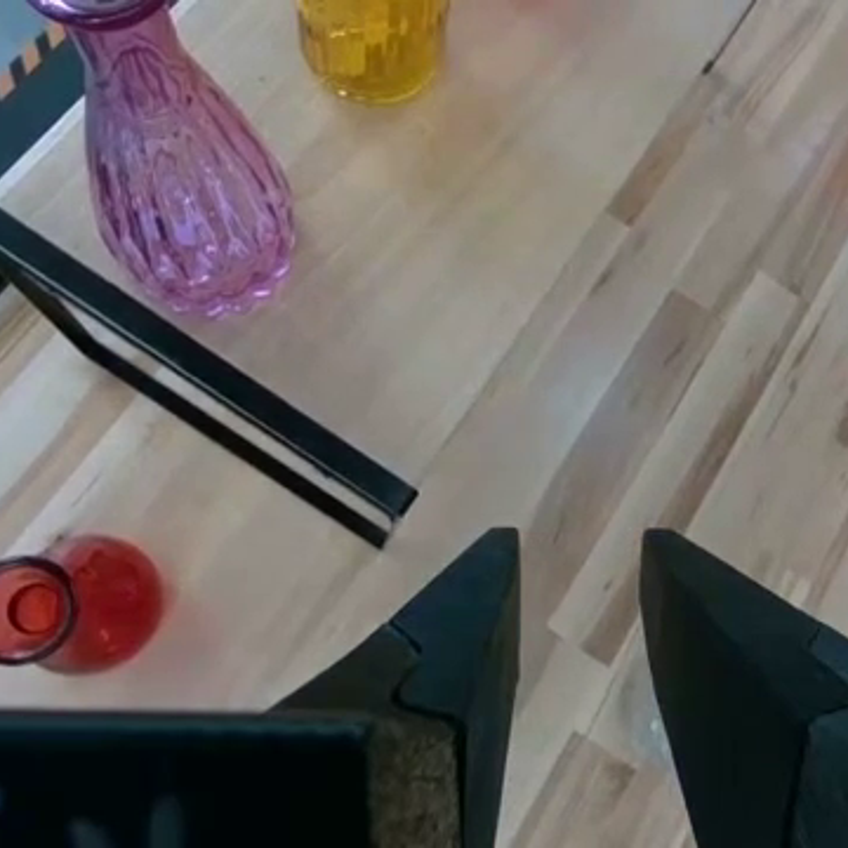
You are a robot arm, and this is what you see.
What is the remaining forward travel for the fingers to reach the yellow vase at (x=371, y=38)? Round it. Close to 24 cm.
move needed by the fingertips to reach the red vase at (x=62, y=608), gripper frame
Round it. 20 cm left, 12 cm down and 17 cm forward, gripper frame.
Where along the depth axis is the ribbed pink vase at (x=182, y=168), counting from the camera? Round it. Around 23 cm.
The ribbed pink vase at (x=182, y=168) sideways from the fingers: how far? Round it. Approximately 11 cm left.
Across and up/down, how far is the yellow vase at (x=371, y=38) from where the TCP is pointing? Round it. The offset is 7 cm left and 10 cm up.
How should the TCP move vertically in its camera image, up or down, to point straight at the ribbed pink vase at (x=182, y=168)? Up.
